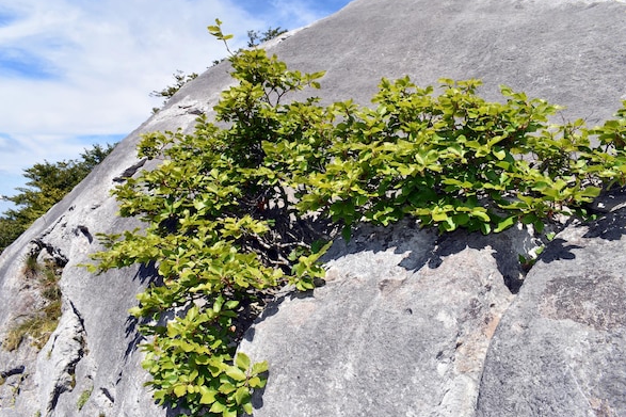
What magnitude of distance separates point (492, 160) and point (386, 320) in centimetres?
142

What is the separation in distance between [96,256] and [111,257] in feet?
1.06

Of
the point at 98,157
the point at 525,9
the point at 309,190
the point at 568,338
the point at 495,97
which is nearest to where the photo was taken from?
the point at 568,338

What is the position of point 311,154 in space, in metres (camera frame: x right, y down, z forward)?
(-0.01, -0.53, 3.72)

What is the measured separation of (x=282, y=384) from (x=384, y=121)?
254cm

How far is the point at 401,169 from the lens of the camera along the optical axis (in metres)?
2.78

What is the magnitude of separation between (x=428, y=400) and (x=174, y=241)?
2.57m

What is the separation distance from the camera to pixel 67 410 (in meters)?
5.34

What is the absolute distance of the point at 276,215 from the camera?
14.5 feet

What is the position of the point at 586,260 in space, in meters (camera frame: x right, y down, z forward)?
(1.73, 0.33, 2.44)

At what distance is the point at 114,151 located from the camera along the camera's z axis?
840cm

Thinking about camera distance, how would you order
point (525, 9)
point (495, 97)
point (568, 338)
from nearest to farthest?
point (568, 338) < point (495, 97) < point (525, 9)

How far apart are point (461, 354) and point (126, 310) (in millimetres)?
4255

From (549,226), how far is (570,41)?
14.9 feet

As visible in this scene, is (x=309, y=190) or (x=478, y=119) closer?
(x=478, y=119)

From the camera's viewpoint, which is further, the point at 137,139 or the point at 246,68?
the point at 137,139

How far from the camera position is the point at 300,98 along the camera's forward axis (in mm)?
7070

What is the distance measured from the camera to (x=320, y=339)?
9.30 ft

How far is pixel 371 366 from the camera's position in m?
2.56

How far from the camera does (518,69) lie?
588cm

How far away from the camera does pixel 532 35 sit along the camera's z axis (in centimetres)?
639

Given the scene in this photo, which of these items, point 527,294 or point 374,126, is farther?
point 374,126

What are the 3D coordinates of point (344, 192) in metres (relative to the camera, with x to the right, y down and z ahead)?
(0.25, -0.13, 3.04)
